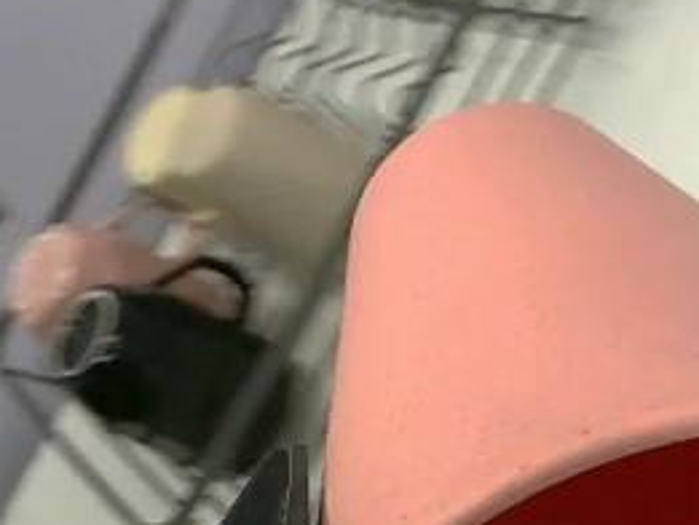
[request] Measure the straight-line distance from point (x=630, y=344) to point (x=606, y=437).
a) 1.7 cm b) 2.8 cm
[reply] a)
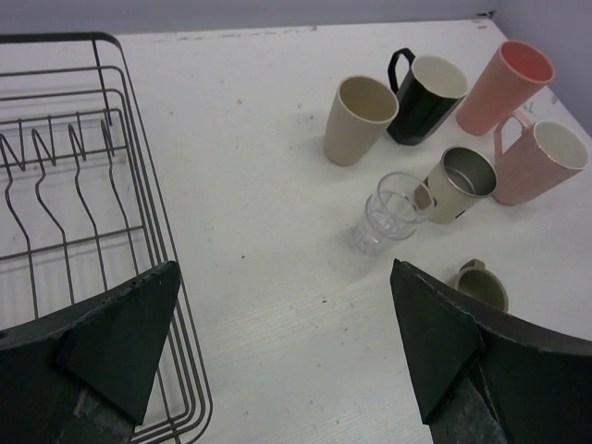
[request] Measure the straight-line distance from point (x=570, y=117) to point (x=295, y=126).
a) 118.7 cm b) 57.4 cm c) 82.5 cm
[reply] b)
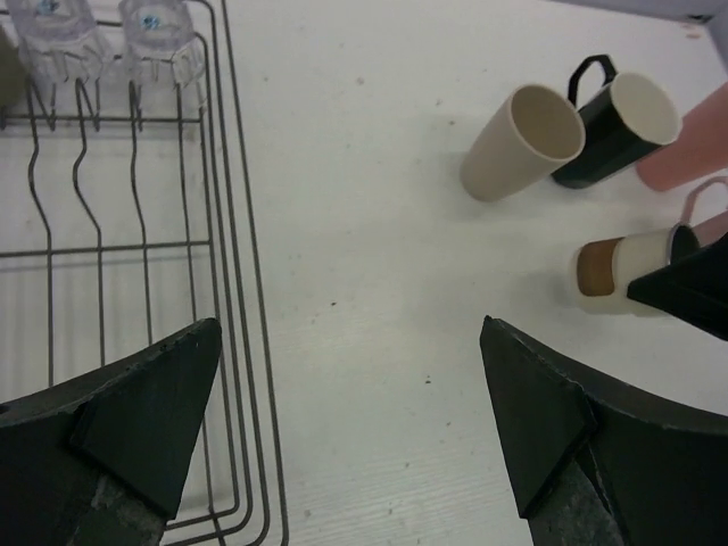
[request] Measure the straight-line distance from point (x=600, y=69) to point (x=511, y=432).
a) 189.4 cm b) 63.7 cm c) 109.8 cm
[reply] b)
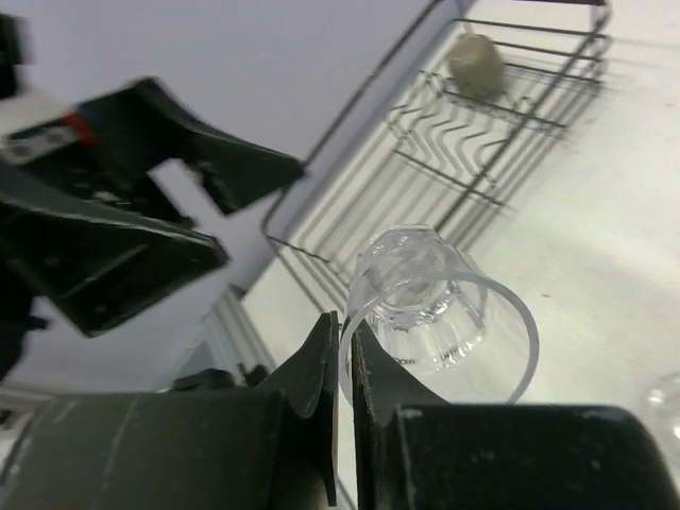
[request] Measure the straight-line distance from point (x=547, y=134) to point (x=385, y=77).
a) 7.3 cm b) 3.6 cm c) 15.0 cm d) 30.7 cm
[reply] d)
